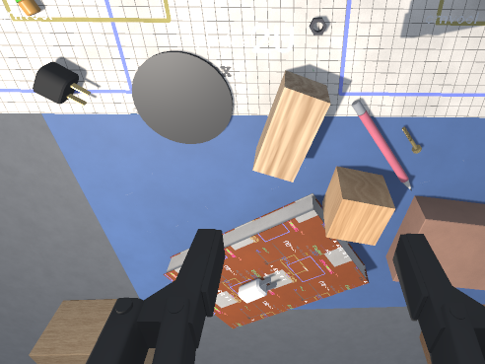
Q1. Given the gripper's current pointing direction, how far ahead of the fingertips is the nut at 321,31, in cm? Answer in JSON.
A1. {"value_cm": 20.4}

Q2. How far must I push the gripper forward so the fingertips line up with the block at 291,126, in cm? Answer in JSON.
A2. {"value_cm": 16.7}

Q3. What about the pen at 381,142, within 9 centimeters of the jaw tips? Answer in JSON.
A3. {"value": false}

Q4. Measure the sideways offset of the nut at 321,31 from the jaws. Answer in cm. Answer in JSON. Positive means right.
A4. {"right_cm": 1.7}

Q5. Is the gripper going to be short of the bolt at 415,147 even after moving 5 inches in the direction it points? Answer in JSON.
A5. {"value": true}

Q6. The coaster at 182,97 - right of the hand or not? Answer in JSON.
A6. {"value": false}

